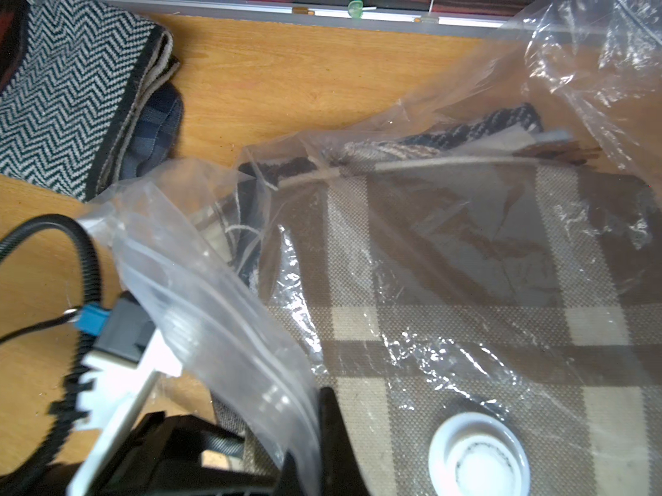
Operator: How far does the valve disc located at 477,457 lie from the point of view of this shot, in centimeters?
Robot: 16.6
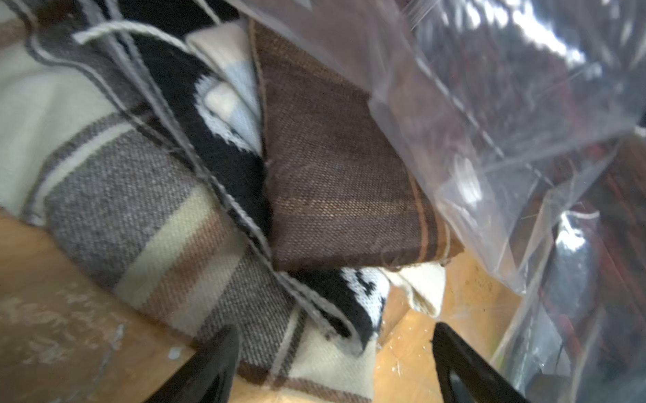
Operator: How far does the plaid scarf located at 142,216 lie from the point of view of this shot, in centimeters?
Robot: 11.9
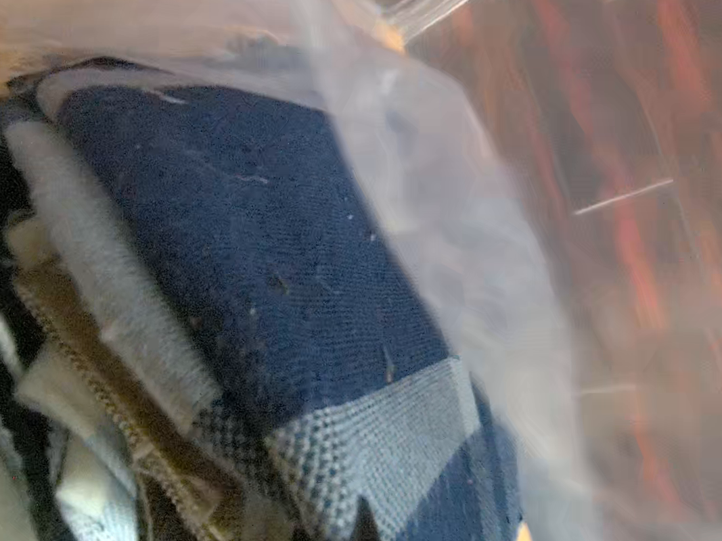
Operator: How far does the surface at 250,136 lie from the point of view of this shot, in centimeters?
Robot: 14.3
